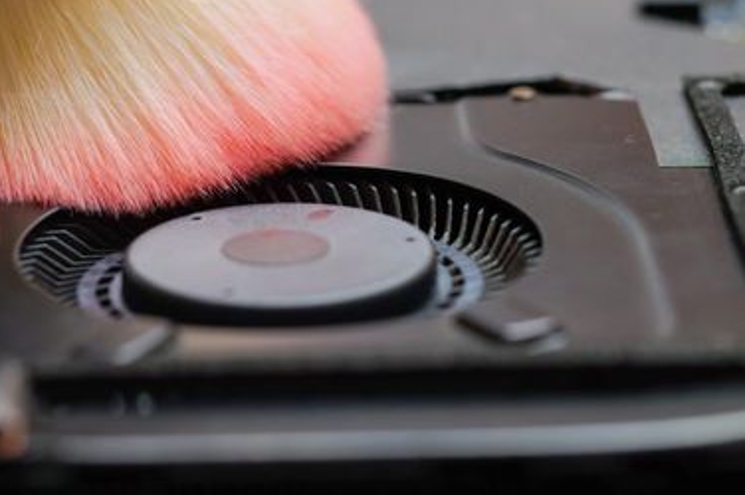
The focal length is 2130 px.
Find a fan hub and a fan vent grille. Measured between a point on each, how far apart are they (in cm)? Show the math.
Fan hub: pixel (280, 264), depth ~ 15.2 cm
Fan vent grille: pixel (411, 198), depth ~ 17.1 cm
Gap in the image plane ~ 1.1 cm
Depth gap = 17.1 - 15.2 = 1.9 cm
Straight-line distance = sqrt(gap in the image plane**2 + depth gap**2) = sqrt(1.1**2 + 1.9**2) = 2.2 cm
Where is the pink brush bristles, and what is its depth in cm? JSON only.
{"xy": [145, 54], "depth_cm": 16.8}
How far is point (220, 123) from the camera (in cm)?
16.7
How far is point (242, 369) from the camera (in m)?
0.14
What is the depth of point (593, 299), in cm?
14.5
